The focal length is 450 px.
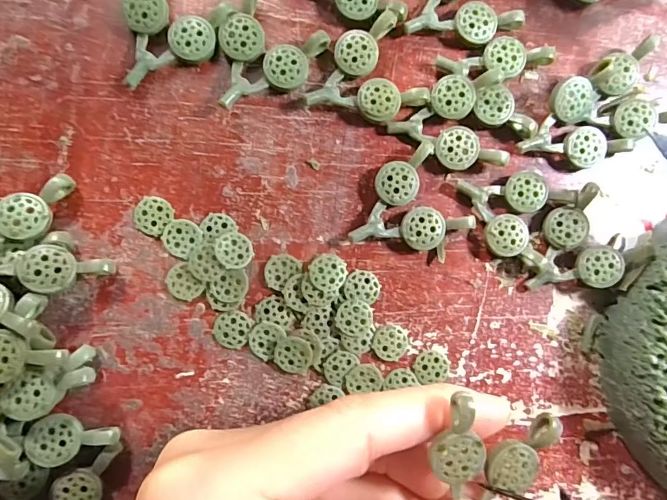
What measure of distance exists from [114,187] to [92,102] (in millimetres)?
27

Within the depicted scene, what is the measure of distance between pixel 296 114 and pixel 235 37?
29mm

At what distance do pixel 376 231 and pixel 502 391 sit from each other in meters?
0.069

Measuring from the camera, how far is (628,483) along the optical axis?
0.147 m

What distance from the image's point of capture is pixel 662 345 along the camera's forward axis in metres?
0.129

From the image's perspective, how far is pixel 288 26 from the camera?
14.9 cm

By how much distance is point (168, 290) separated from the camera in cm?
14.1

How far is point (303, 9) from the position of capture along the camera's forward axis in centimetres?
15.0

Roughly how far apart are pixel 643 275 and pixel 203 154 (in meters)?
0.146

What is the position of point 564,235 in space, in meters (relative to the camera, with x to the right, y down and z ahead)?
(0.076, -0.005, 0.144)

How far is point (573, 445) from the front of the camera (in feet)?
0.481

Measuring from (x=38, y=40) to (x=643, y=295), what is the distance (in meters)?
0.204

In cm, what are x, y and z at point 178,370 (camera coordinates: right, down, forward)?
(-4.8, 3.8, 14.1)

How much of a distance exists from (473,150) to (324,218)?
0.053 m

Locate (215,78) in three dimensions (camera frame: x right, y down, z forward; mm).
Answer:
(-38, -55, 147)

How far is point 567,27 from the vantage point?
155 millimetres

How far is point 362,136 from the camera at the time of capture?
0.487 ft

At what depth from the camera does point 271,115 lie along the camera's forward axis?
147 millimetres
